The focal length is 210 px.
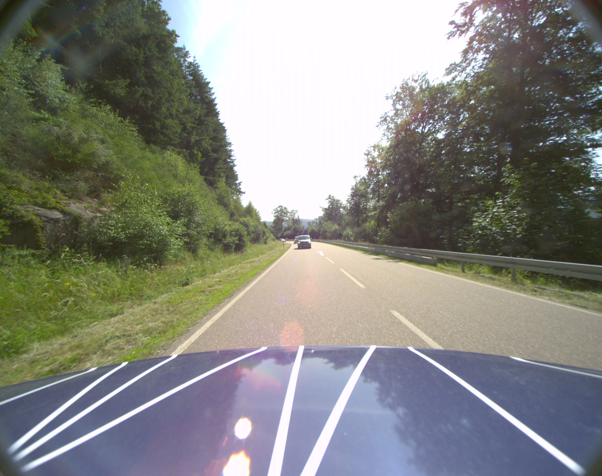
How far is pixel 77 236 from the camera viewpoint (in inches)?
279

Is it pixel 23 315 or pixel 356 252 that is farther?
pixel 356 252

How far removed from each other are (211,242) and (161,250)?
6802 millimetres

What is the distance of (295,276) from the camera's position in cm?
924

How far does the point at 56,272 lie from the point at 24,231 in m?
1.35

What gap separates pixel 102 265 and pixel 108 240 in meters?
0.87

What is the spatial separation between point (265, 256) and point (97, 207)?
12979 millimetres

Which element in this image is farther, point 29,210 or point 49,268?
point 29,210

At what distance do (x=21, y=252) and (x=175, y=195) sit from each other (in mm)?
6321

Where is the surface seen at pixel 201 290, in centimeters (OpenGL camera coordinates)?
(-346, -172, -729)

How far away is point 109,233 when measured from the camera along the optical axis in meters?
7.86

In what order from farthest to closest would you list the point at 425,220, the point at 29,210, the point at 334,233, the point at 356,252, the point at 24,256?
the point at 334,233 → the point at 356,252 → the point at 425,220 → the point at 29,210 → the point at 24,256

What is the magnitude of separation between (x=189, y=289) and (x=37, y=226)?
4351 mm

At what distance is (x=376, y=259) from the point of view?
14812 mm

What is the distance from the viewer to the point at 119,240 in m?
7.60

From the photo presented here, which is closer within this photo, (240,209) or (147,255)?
(147,255)

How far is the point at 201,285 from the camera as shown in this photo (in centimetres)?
803

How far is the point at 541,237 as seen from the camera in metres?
8.37

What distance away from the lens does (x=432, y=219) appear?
650 inches

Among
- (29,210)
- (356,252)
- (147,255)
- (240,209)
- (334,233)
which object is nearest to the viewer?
(29,210)

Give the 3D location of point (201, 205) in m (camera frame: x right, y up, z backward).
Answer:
(-6.21, 2.18, -13.06)

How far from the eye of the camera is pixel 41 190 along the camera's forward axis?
6.88 meters

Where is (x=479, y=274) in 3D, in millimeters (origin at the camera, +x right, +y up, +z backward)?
(6589, -1257, -7864)
